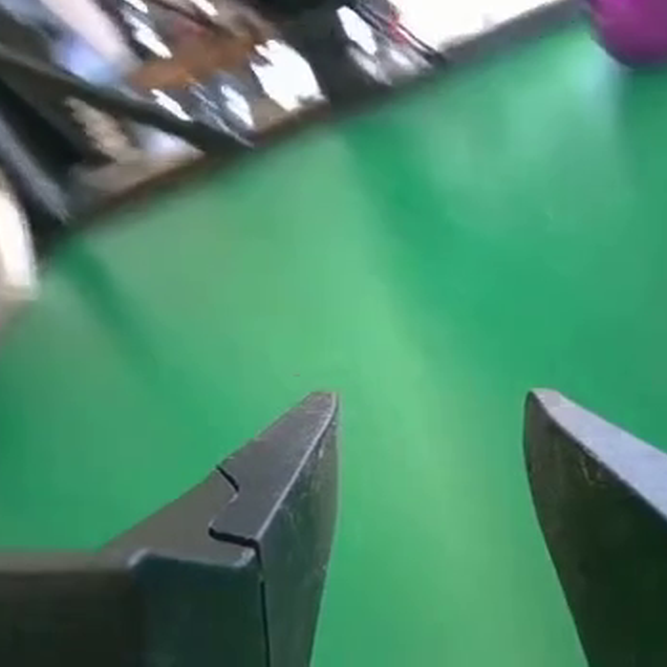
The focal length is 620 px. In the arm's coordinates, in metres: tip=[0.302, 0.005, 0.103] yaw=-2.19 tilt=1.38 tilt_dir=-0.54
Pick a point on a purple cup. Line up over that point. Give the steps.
Purple cup: pixel (662, 18)
Where the gripper would land: below the picture
Gap right in the picture ≈ 0.173 m
Gap up in the picture ≈ 0.388 m
Picture right, in the arm's axes = (cos(yaw), sin(yaw)) = (cos(-2.19), sin(-2.19)) = (-0.580, -0.814)
Picture up, in the arm's axes = (-sin(yaw), cos(yaw)) = (0.814, -0.580)
Move = gap right × picture right + gap up × picture up = 0.173 × (-0.580, -0.814) + 0.388 × (0.814, -0.580) = (0.215, -0.366) m
New position = tip + move = (0.302, 0.005) + (0.215, -0.366) = (0.517, -0.361) m
Length of the move = √(0.215² + (-0.366)²) = 0.424 m
Lined up to begin with (within 0.02 m)? 0.424 ≥ 0.02, so no
